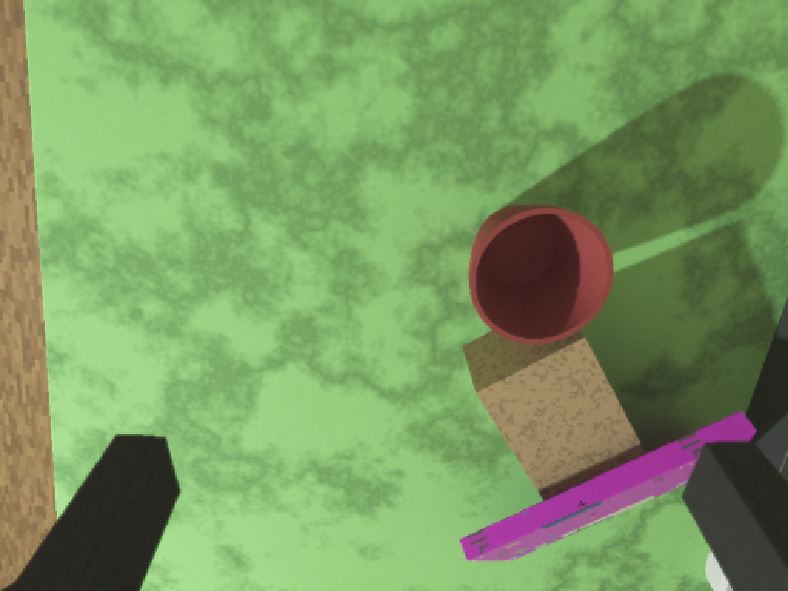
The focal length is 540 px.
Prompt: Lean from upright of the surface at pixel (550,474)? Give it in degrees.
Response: About 90°

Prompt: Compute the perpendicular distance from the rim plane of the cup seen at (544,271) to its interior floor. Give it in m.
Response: About 0.05 meters

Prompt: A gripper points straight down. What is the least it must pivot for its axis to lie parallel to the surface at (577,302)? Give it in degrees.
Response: About 9°

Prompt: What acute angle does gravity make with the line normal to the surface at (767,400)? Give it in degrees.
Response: About 90°

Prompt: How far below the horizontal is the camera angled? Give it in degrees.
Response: About 69°

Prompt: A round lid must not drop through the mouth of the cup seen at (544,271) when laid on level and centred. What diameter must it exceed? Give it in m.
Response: About 0.06 meters

